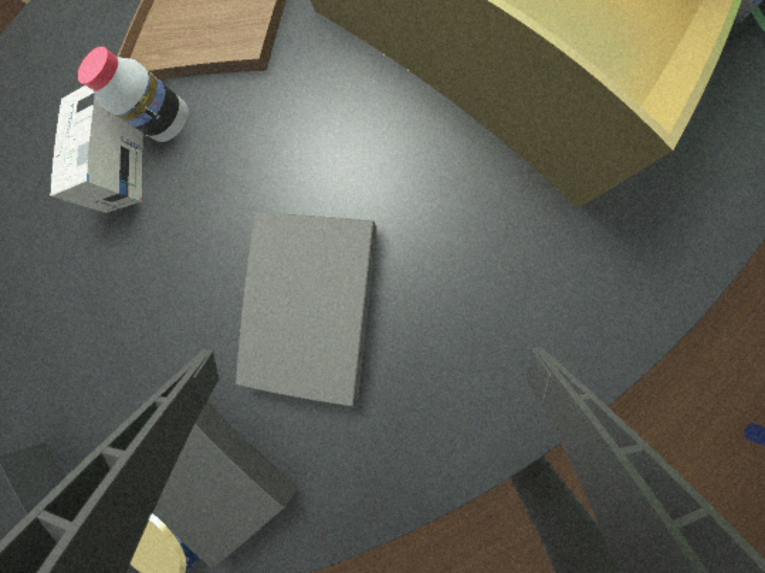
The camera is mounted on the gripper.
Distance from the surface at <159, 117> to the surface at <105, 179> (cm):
6.6
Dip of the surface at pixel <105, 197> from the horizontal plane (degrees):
90
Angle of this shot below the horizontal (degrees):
85
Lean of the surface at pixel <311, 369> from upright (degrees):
90
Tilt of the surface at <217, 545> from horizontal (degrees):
0
